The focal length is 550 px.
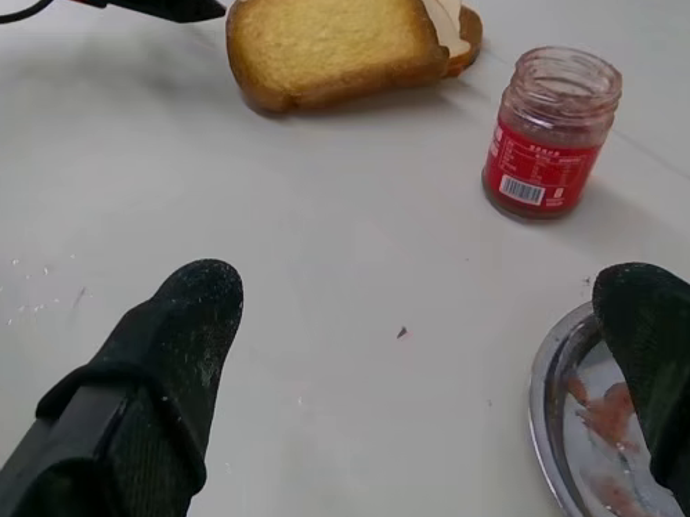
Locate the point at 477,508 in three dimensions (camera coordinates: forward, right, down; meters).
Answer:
(0.208, 0.051, 0.095)

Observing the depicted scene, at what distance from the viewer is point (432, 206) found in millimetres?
319

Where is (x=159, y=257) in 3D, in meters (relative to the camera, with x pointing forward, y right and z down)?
(0.286, -0.096, -0.001)

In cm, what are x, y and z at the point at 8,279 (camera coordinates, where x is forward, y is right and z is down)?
(27.7, -16.9, 1.1)

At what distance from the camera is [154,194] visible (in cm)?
31.9

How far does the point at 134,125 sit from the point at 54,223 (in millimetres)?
94

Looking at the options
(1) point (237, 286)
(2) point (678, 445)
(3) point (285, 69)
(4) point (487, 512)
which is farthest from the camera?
(3) point (285, 69)

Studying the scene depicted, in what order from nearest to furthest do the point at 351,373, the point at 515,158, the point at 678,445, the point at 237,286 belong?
the point at 678,445 < the point at 237,286 < the point at 351,373 < the point at 515,158

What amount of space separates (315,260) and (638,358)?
20.9cm

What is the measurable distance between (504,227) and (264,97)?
183mm

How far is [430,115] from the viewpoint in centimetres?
38.5

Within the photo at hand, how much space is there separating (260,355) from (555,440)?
12.8 centimetres

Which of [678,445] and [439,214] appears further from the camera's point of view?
[439,214]

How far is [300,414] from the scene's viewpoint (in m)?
0.23

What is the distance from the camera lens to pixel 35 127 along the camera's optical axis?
14.08 inches

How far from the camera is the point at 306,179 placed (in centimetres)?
33.2

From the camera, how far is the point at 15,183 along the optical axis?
0.33 metres

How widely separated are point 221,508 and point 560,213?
0.755 feet

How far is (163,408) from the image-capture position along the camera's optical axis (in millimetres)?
69

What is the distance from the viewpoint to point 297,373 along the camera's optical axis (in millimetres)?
243

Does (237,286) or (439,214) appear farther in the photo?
(439,214)

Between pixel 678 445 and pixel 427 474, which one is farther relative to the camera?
pixel 427 474

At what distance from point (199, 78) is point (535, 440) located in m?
0.34
